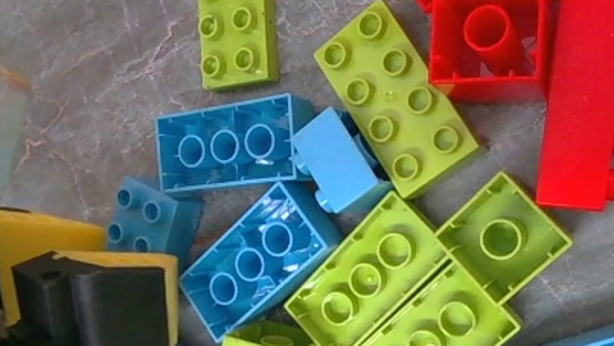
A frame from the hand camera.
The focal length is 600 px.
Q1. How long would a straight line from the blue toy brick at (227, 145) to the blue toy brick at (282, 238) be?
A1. 4.4 cm.

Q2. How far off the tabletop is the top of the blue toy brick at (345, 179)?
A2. 3.3 cm.

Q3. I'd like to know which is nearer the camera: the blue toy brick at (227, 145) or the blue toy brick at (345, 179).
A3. The blue toy brick at (345, 179).

